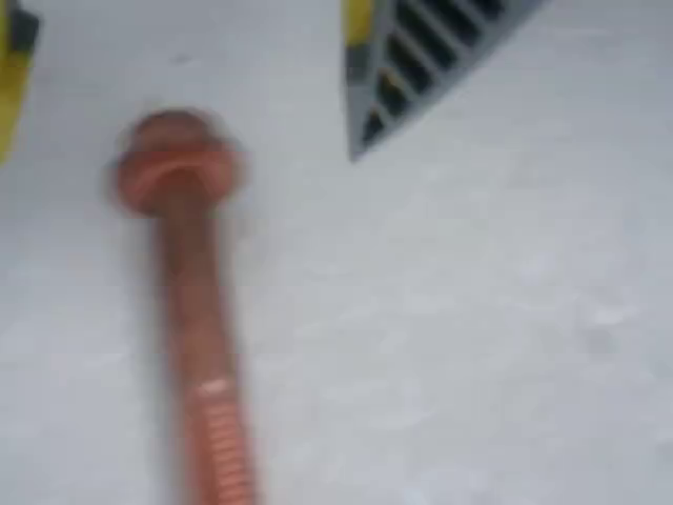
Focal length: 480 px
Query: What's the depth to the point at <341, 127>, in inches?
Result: Roughly 5.6 inches from the viewpoint.
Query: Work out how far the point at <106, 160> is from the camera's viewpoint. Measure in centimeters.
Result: Looks like 14.2 centimeters.
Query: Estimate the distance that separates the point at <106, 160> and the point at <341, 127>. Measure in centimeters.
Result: My estimate is 7.0 centimeters.
